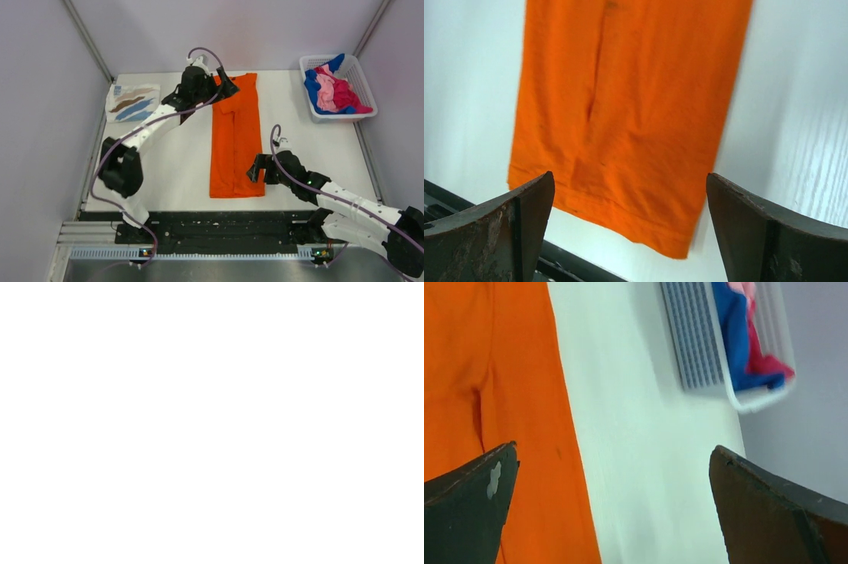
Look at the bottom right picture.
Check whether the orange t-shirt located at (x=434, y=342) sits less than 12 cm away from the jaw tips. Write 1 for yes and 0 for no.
0
